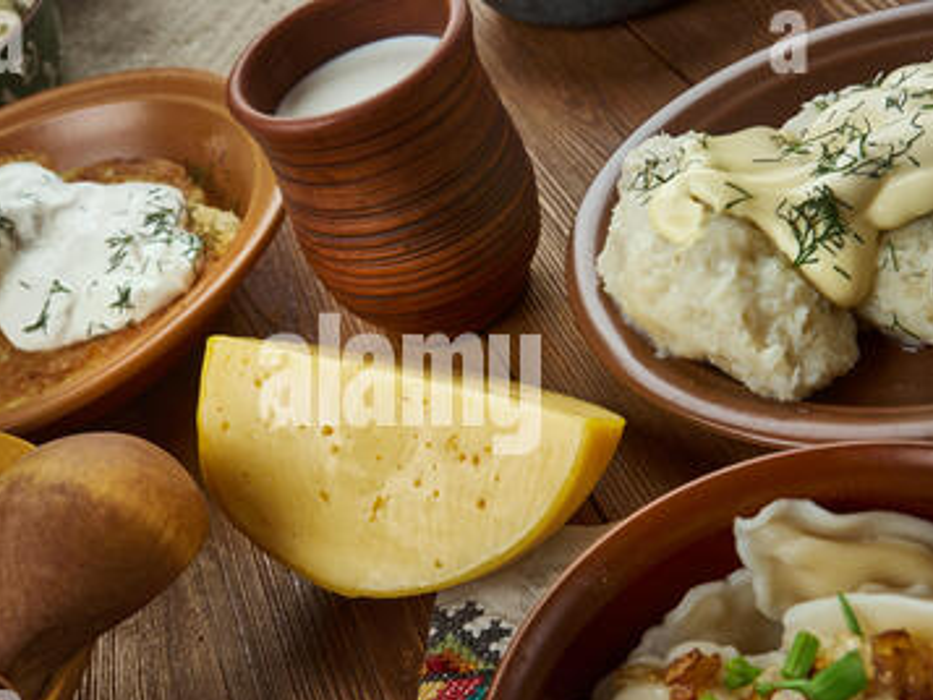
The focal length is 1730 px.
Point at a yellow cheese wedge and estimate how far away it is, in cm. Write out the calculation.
Location: (388, 463)
Edges: (199, 437), (591, 489)
Size in the image = √((591 - 199)² + (489 - 437)²) = 395 px
Real size ≈ 11.8 cm
Distance from the camera = focal length × real size / size in the image = 1730 × 11.8 / 395 = 51.7 cm
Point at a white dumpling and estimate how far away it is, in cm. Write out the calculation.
Location: (712, 620)
Edges: (641, 638), (777, 620)
Size in the image = √((777 - 641)² + (638 - 620)²) = 137 px
Real size ≈ 3.5 cm
Distance from the camera = focal length × real size / size in the image = 1730 × 3.5 / 137 = 44.2 cm
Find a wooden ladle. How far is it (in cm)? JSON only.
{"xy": [61, 568], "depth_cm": 46.8}
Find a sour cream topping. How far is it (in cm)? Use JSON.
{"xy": [61, 252], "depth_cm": 66.4}
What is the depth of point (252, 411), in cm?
54.1
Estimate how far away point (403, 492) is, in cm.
51.2
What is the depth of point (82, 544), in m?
0.470
